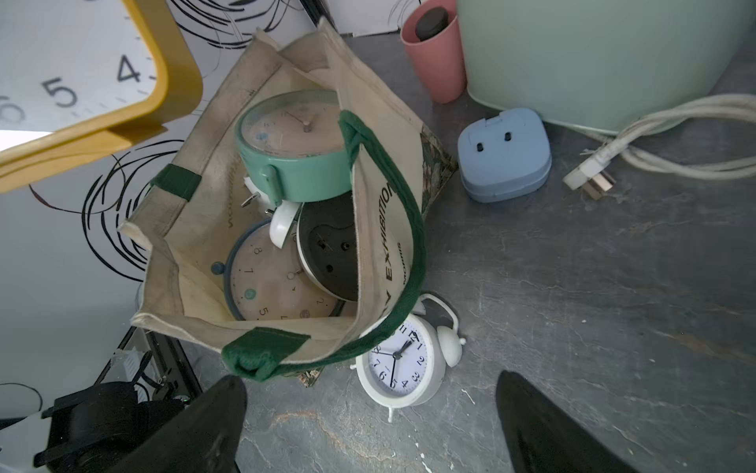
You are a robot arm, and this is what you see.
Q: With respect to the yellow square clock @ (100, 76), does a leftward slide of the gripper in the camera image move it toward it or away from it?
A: toward it
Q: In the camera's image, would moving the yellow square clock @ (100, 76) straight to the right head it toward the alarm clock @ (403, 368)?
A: yes
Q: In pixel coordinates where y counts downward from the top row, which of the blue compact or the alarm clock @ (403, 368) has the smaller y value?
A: the blue compact
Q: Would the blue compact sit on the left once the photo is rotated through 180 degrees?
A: yes
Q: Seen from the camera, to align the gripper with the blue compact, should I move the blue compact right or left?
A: left
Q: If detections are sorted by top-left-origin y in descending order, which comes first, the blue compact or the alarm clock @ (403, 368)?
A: the alarm clock
